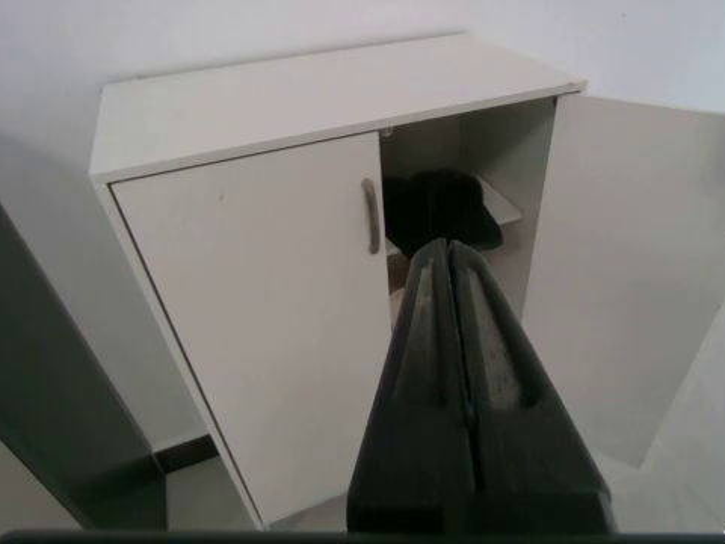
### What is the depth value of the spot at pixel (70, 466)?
Roughly 79.2 centimetres.

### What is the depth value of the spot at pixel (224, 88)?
Roughly 70.9 centimetres.

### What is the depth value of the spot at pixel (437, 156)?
Roughly 99.4 centimetres.

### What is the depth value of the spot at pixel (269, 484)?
Roughly 91.2 centimetres.

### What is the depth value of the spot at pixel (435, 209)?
Roughly 82.6 centimetres.

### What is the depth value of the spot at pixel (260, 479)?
Roughly 89.8 centimetres.

